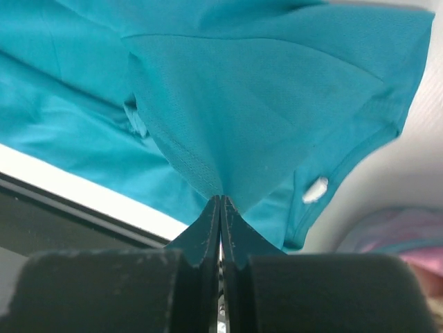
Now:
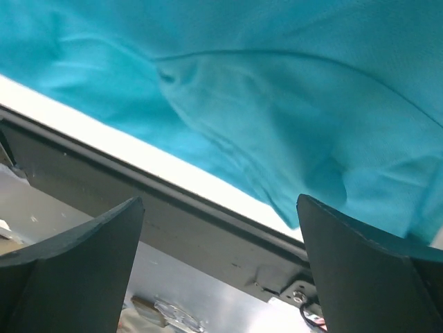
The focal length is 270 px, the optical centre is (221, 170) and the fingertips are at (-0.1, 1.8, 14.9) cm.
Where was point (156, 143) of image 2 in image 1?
[111, 186]
